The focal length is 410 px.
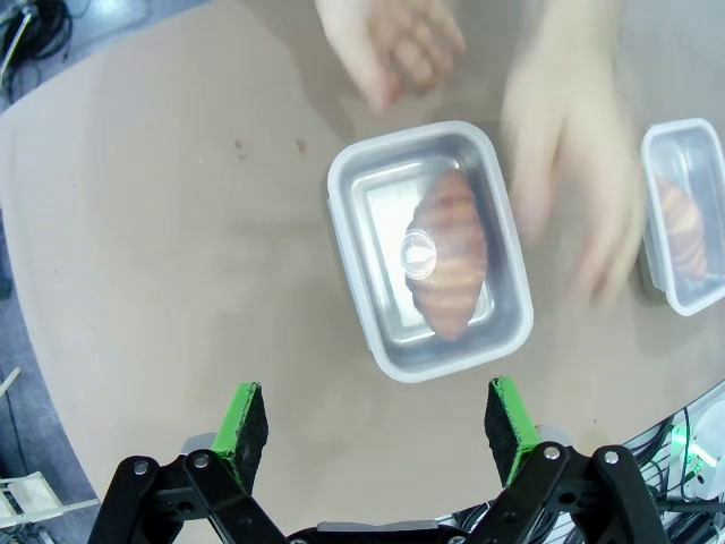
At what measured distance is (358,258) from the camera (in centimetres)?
34.8

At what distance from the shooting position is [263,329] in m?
0.37

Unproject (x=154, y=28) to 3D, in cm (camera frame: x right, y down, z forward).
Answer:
(-21.6, -25.9, 33.3)

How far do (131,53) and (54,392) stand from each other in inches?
15.30

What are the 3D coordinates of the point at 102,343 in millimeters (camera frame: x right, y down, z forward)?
(-272, 69, 368)

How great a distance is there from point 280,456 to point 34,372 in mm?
1438

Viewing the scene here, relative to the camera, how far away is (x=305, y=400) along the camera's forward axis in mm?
378

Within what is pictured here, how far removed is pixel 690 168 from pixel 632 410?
0.29 metres

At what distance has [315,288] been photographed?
0.37 metres

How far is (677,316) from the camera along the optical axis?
0.38 metres

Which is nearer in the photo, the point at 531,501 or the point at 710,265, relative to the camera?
the point at 531,501

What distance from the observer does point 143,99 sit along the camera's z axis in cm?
34.2

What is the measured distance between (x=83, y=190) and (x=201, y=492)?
0.39 meters

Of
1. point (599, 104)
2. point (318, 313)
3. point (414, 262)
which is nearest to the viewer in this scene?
point (599, 104)

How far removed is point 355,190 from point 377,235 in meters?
0.04

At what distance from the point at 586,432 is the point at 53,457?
182.3 cm

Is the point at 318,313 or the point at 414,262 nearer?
the point at 414,262

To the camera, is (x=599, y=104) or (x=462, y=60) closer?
(x=599, y=104)

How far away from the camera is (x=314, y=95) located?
1.138 feet

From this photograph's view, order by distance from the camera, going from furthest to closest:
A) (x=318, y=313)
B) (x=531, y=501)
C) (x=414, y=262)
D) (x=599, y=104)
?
(x=318, y=313) > (x=414, y=262) > (x=599, y=104) > (x=531, y=501)

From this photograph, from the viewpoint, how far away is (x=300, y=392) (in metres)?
0.38

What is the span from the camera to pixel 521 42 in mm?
344

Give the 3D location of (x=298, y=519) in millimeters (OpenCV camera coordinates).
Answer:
(-70, 265, 394)
